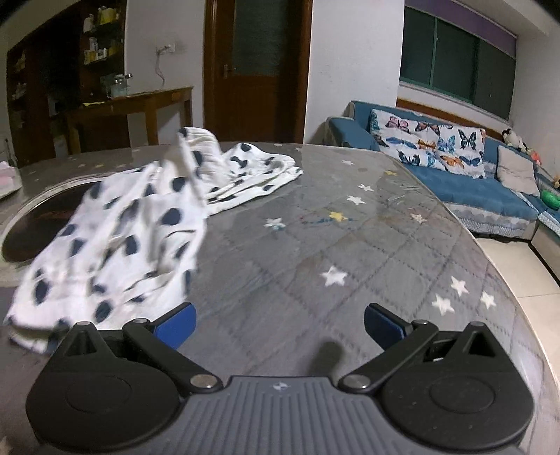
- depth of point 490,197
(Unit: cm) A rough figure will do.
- About 142 centimetres
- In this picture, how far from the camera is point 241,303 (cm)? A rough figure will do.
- About 18 centimetres
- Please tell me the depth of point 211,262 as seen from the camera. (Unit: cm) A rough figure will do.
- About 22 centimetres
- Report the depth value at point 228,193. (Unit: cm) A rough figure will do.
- About 31 centimetres
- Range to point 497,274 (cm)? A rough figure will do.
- About 22 centimetres
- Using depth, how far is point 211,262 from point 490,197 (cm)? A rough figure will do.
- About 203 centimetres
